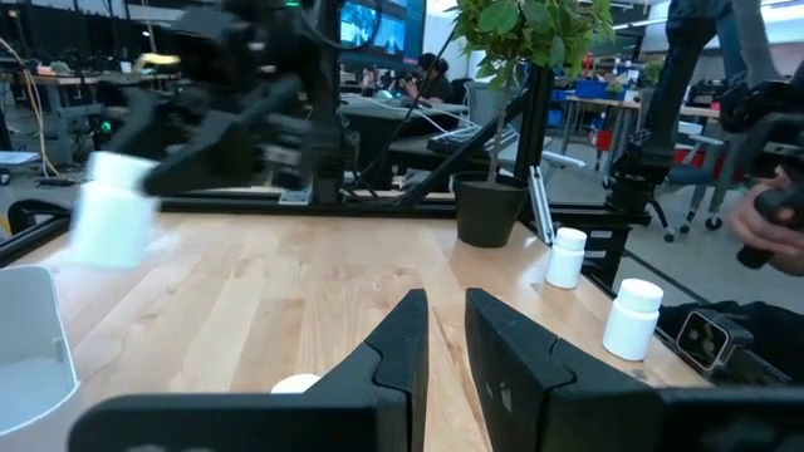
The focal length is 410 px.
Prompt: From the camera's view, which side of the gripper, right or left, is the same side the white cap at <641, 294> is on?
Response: Right

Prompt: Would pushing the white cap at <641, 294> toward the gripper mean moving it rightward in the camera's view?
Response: No

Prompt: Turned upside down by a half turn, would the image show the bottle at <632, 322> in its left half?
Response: Yes

